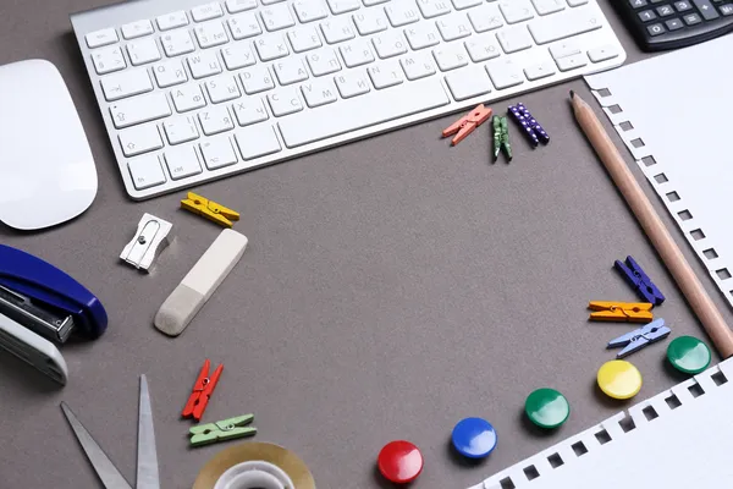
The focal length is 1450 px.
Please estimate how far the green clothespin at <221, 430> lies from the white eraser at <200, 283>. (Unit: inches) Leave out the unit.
3.1
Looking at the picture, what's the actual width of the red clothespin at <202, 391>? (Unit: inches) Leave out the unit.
0.4
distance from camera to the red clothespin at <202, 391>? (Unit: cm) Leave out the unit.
69.1
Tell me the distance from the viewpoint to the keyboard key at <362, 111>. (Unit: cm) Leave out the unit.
77.6
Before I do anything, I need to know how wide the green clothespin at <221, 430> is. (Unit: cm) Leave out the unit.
0.9
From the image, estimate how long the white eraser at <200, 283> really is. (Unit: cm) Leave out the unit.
6.2
